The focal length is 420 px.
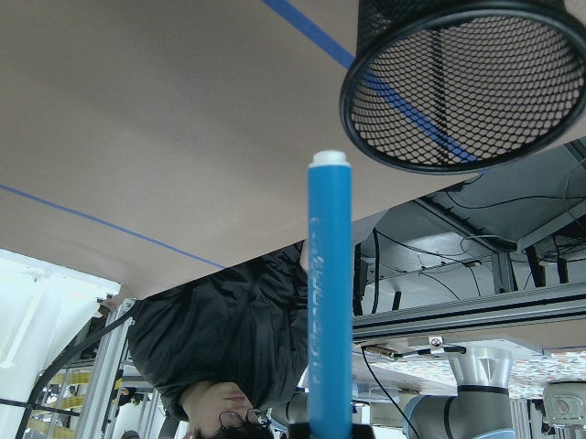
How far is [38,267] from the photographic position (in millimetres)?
725

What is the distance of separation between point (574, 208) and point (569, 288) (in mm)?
1206

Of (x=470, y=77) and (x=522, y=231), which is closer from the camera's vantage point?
(x=470, y=77)

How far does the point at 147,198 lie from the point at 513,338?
33.67 inches

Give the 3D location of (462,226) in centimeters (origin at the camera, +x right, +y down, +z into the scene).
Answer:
(80.9, 4.0, 201.4)

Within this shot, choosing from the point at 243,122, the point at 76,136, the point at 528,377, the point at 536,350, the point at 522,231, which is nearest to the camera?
the point at 243,122

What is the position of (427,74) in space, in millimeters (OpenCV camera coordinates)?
(67, -72, 211)

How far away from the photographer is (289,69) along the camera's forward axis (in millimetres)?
280

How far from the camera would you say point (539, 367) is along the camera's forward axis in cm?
121.1

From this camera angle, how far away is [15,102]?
1.116 ft

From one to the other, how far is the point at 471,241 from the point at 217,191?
1962mm

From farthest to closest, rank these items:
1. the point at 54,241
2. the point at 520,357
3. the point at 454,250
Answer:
1. the point at 454,250
2. the point at 520,357
3. the point at 54,241

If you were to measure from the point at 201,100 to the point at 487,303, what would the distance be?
80.4cm

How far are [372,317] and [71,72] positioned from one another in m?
0.97

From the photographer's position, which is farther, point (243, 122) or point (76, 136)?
point (76, 136)

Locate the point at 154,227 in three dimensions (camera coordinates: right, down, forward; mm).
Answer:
(-177, 12, 540)

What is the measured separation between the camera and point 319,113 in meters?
0.32

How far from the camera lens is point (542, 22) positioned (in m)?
0.13

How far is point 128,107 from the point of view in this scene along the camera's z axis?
1.090 feet

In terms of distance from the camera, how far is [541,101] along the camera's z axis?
0.18 metres

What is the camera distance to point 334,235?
0.413 feet

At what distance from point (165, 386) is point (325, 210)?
39.41 inches

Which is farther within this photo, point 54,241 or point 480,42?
point 54,241
